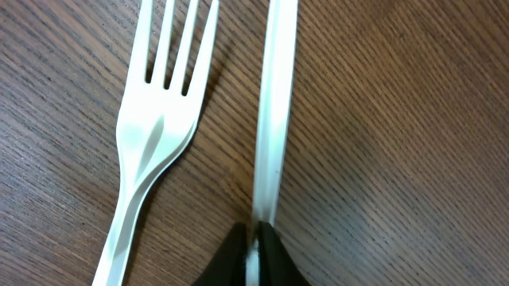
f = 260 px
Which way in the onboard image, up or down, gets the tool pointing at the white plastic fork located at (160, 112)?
up
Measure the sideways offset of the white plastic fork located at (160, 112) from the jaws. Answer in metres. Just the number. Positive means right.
-0.032
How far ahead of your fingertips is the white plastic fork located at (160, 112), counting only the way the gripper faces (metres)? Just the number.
0.016
